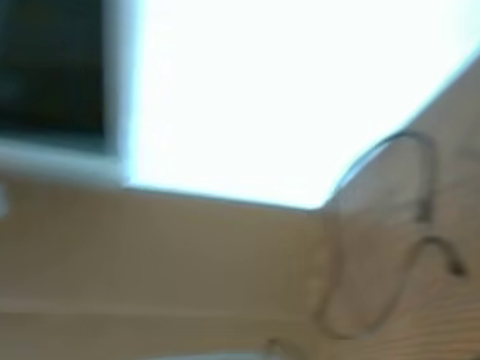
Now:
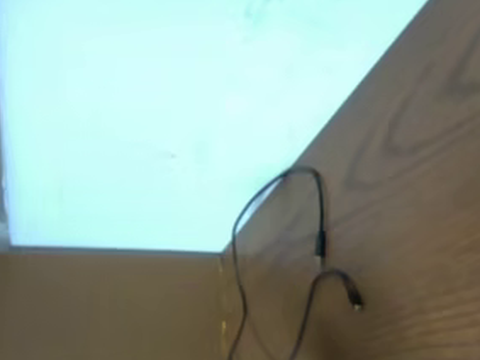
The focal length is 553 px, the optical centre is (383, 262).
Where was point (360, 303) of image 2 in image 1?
[462, 273]
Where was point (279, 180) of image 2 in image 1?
[386, 143]
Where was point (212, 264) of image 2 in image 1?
[311, 220]
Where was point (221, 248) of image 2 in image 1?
[319, 206]
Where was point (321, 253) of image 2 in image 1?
[425, 219]
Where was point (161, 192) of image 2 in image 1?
[270, 146]
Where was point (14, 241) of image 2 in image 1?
[129, 182]
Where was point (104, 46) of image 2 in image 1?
out of view
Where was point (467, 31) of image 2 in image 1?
out of view
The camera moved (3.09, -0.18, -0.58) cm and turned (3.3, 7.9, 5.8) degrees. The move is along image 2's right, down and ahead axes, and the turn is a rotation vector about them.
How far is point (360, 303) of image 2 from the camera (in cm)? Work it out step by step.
Match in image 1: (462, 273)
Lens distortion: small
With the camera's turn undone = (462, 273) rotated by (-3.3, -7.9, -5.8) degrees = (388, 301)
Shift in x = 388 - 360 = 28 px
Pixels from centre = 388 - 383 = 5 px
Depth = (focal length * move right - pixels from centre * move ahead) / shift = (553 * 3.09 - 5 * (-0.58)) / 28 = (1708.77 - (-2.9)) / 28 = 1711.67 / 28 = 61.1 cm
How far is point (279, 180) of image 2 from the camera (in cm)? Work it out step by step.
Match in image 1: (386, 143)
Lens distortion: small
With the camera's turn undone = (386, 143) rotated by (-3.3, -7.9, -5.8) degrees = (299, 179)
Shift in x = 299 - 279 = 20 px
Pixels from centre = 299 - 383 = -84 px
Depth = (focal length * move right - pixels from centre * move ahead) / shift = (553 * 3.09 - (-84) * (-0.58)) / 20 = (1708.77 - 48.72) / 20 = 1660.05 / 20 = 83.0 cm
